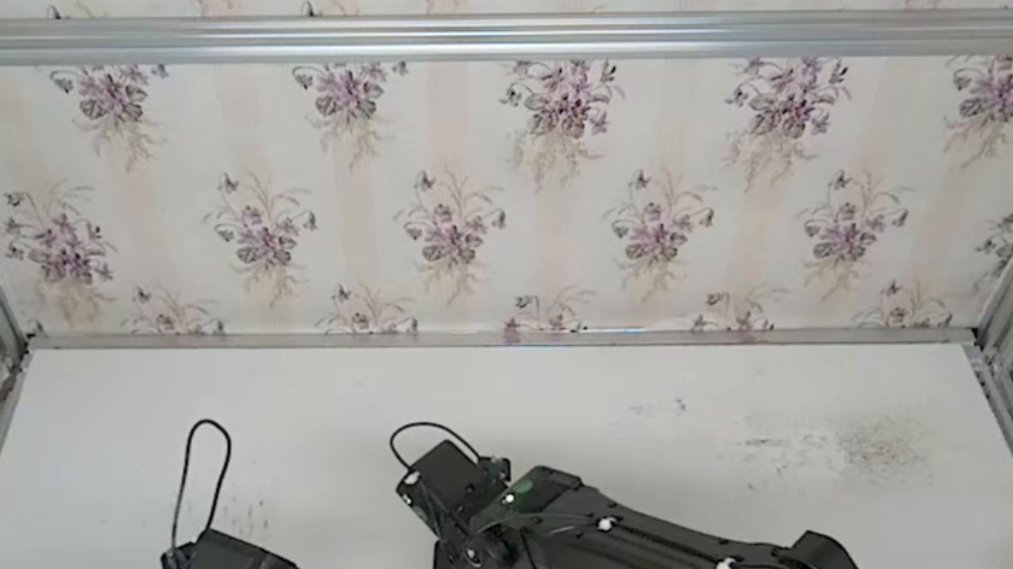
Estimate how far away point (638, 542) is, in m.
0.663
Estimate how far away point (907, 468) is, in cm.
111.9
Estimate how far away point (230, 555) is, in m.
0.636
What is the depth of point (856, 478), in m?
1.109
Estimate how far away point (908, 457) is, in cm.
112.5
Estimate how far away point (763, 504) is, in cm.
110.0
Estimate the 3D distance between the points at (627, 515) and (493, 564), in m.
0.111
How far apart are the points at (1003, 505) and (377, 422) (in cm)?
69.4
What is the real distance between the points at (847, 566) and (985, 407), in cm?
69.7
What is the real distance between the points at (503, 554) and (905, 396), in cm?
67.1
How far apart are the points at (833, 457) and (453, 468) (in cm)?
51.0
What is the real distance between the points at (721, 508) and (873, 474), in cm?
16.8
